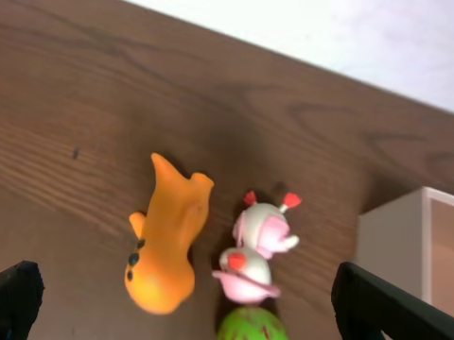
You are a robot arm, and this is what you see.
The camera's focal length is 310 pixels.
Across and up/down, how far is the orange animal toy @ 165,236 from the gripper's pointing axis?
The gripper should go 1.5 cm left and 11.1 cm down.
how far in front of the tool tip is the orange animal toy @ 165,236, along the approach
About 16.2 cm.
